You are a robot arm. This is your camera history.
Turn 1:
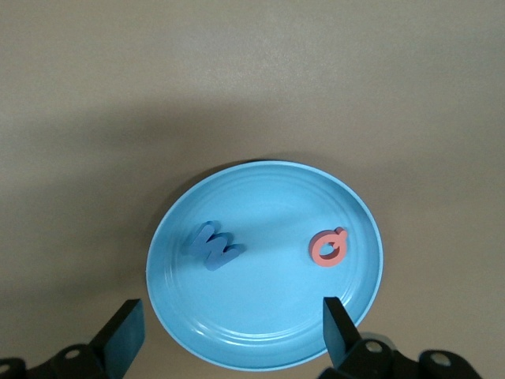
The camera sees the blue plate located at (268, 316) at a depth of twenty-nine centimetres.
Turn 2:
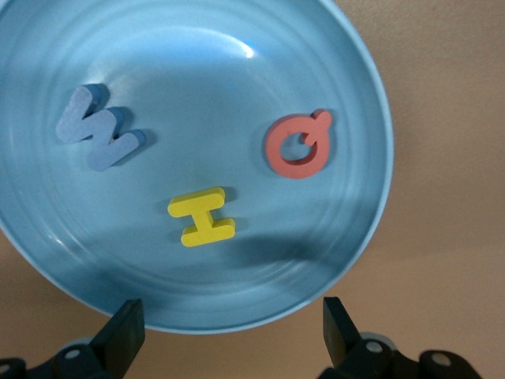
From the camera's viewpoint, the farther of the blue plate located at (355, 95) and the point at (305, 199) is the point at (305, 199).
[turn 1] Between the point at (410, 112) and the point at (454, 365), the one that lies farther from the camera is the point at (410, 112).
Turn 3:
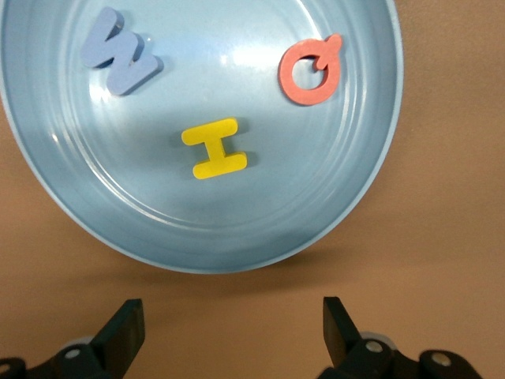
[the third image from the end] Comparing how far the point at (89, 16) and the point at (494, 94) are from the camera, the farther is the point at (494, 94).
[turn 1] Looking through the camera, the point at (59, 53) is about twenty-one centimetres away.
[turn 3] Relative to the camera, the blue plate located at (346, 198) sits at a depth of seventeen centimetres.
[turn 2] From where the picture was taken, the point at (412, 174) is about seventeen centimetres away.
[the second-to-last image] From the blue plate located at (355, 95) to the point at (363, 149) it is three centimetres.
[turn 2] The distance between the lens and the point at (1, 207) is fifteen centimetres.
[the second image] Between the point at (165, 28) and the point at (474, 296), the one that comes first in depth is the point at (165, 28).
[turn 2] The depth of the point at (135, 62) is fourteen centimetres.
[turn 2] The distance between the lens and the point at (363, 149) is fifteen centimetres.
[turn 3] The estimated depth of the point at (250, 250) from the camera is eighteen centimetres.
